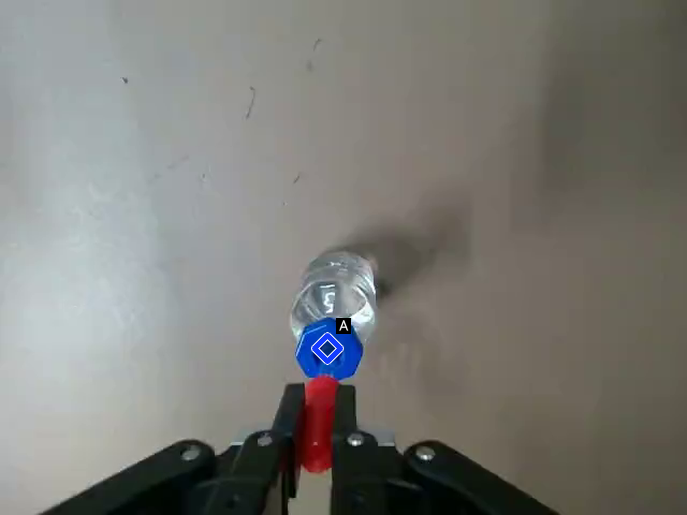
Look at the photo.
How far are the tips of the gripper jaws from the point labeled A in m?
Approximately 0.071 m.
